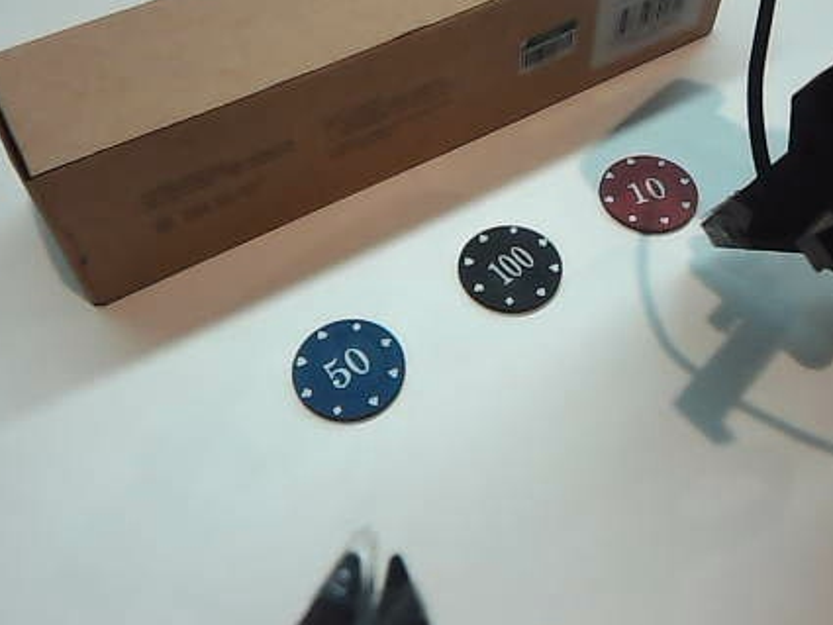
Gripper yanks the barcode label seen at (659, 4) sideways, camera view: which way does it go, left or right?
left
If the gripper and the barcode label seen at (659, 4) were listed in the camera's left-to-right order, would the barcode label seen at (659, 4) come first?
no
